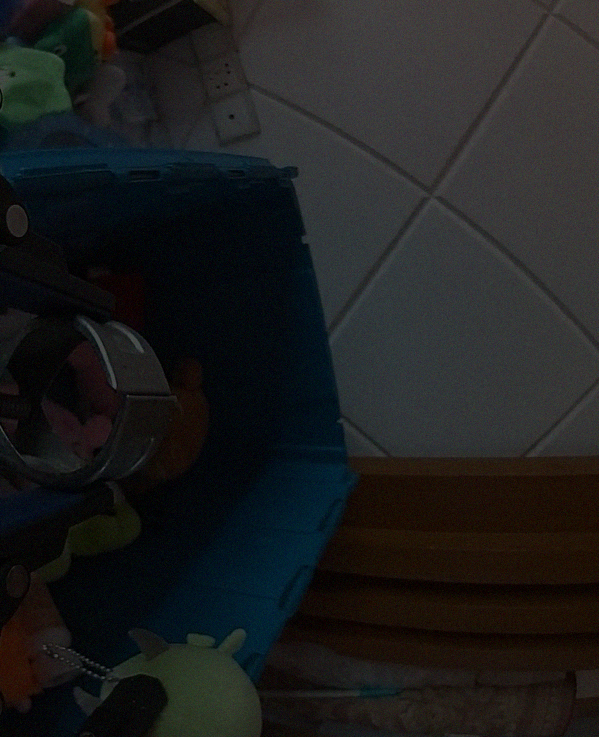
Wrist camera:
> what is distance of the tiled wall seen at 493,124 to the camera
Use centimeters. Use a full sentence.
From the lens, the tiled wall seen at 493,124 is about 57.5 centimeters away.
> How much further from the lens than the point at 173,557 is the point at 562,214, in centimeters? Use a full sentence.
With the point at 173,557 set to zero depth, the point at 562,214 sits at 14.3 centimeters.
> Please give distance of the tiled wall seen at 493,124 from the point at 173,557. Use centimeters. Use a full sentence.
The distance separating the tiled wall seen at 493,124 and the point at 173,557 is roughly 75.7 centimeters.
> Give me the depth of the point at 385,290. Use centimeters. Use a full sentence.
Looking through the camera, the point at 385,290 is about 73.6 centimeters away.
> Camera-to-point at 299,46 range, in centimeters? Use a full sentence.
The camera is separated from the point at 299,46 by 61.6 centimeters.
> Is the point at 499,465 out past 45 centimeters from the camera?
yes
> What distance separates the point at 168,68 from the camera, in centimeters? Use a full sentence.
In camera coordinates, the point at 168,68 has a depth of 68.4 centimeters.
